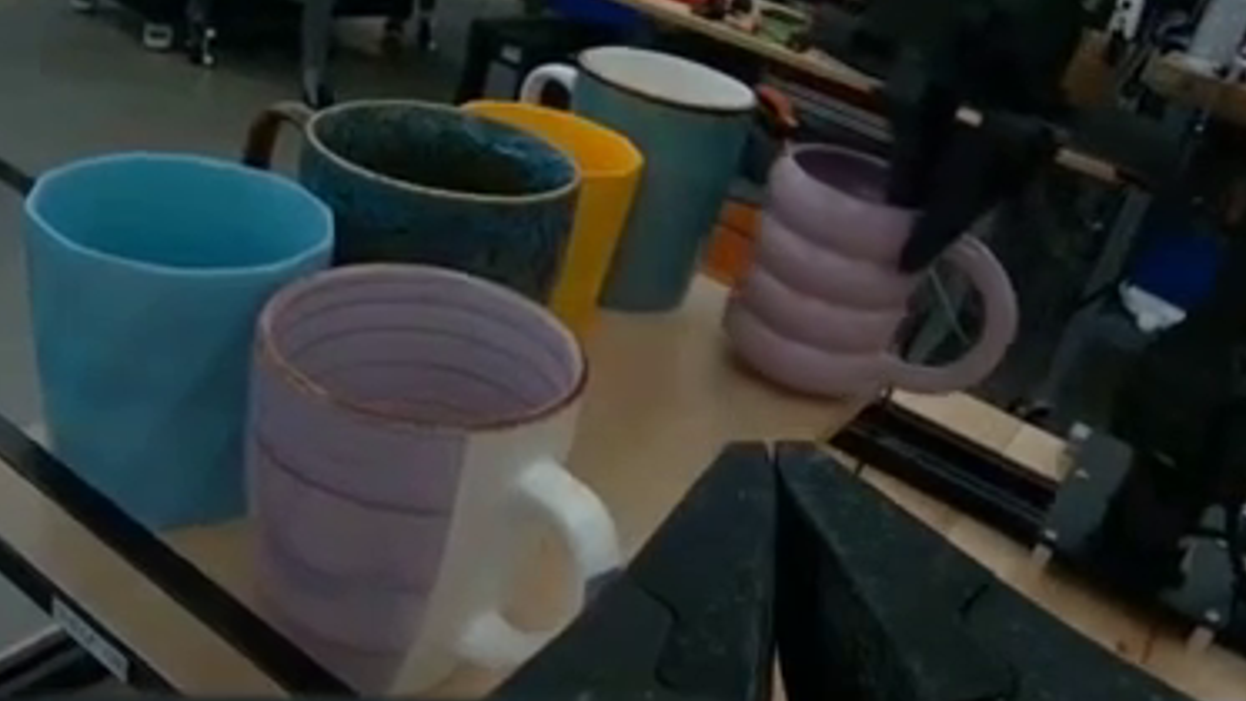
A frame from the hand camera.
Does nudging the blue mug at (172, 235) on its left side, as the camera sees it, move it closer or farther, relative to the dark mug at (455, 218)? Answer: closer
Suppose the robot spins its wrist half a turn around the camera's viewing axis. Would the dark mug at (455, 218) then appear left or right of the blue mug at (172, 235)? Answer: left
